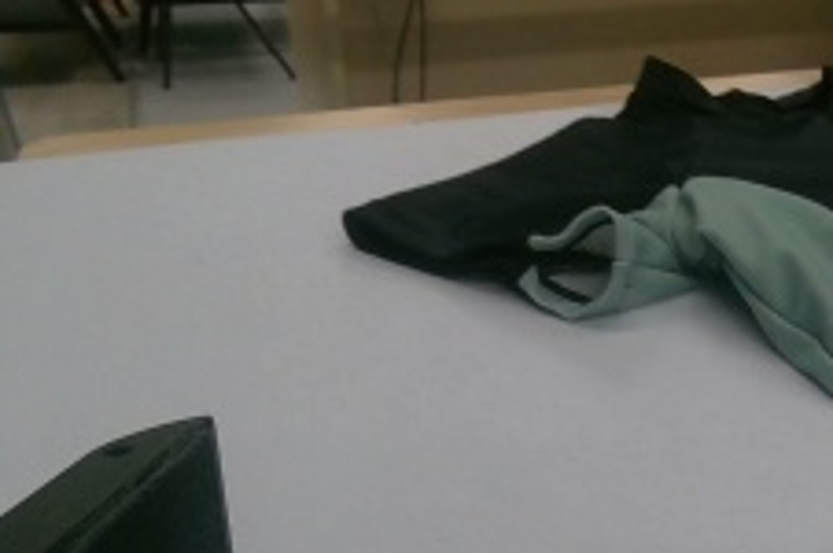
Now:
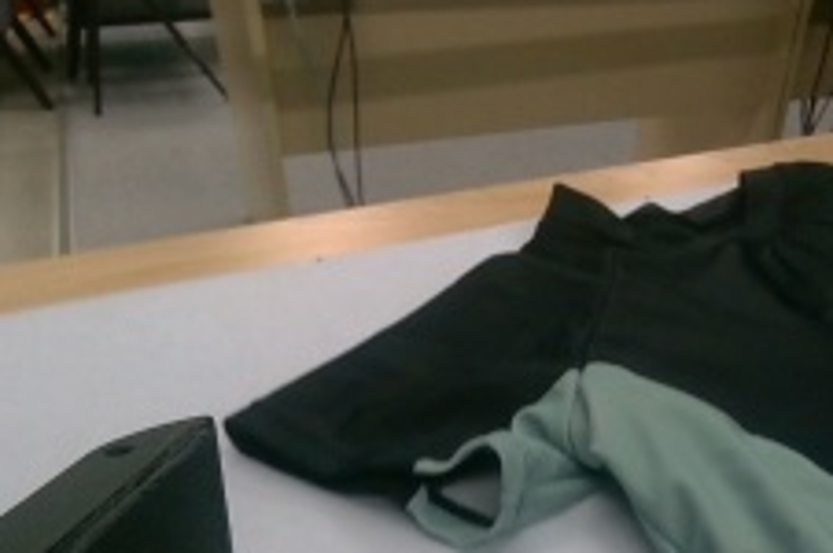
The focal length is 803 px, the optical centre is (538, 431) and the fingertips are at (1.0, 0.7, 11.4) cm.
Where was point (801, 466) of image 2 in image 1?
out of view
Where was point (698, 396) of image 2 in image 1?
[801, 195]
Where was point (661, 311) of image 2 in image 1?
[757, 147]
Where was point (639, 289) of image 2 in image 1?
[732, 140]
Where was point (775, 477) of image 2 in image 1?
out of view
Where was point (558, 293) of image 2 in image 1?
[651, 145]
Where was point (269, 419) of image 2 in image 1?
[387, 213]
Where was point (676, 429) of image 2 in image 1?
[781, 214]
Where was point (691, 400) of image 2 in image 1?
[794, 197]
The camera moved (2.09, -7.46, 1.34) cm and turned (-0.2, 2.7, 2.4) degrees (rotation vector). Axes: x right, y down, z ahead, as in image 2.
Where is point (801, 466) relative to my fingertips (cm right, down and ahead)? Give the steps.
Match in image 1: out of view, so can't triangulate
Depth ≈ 24.8 cm
Right of the camera = (x - centre x) × depth / focal length = (801 - 538) × 24.8 / 803 = 8.1 cm
Down from the camera = (y - centre y) × depth / focal length = (466 - 431) × 24.8 / 803 = 1.1 cm
Offset = (right, down, depth) - fingertips = (8.1, 1.1, 24.8) - (1.0, 0.7, 11.4) = (7.1, 0.4, 13.4) cm
Between the fingers? no
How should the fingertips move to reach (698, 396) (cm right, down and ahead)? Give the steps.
Match in image 1: (801, 195)
Lens distortion: small
With the camera's turn undone = (801, 195) rotated by (0.2, -2.7, -2.4) degrees = (750, 185)
Parallax in y = 185 - 396 = -211 px
Pixels from centre = 185 - 431 = -246 px
Depth = (focal length × move down - pixels from centre × move ahead) / parallax = (803 × (-7.46) - (-246) × 1.34) / (-211) = (-5990.38 - (-329.64)) / (-211) = -5660.74 / (-211) = 26.8 cm
Right of the camera = (x - centre x) × depth / focal length = (698 - 538) × 26.8 / 803 = 5.3 cm
Down from the camera = (y - centre y) × depth / focal length = (396 - 431) × 26.8 / 803 = -1.2 cm
Offset = (right, down, depth) - fingertips = (5.3, -1.2, 26.8) - (1.0, 0.7, 11.4) = (4.3, -1.9, 15.4) cm
Between the fingers? no
